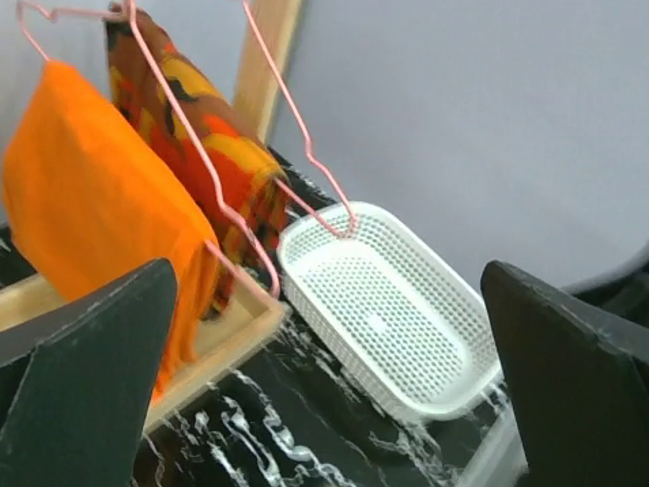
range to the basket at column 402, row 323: 84.4 cm.
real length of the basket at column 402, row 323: 36.2 cm.
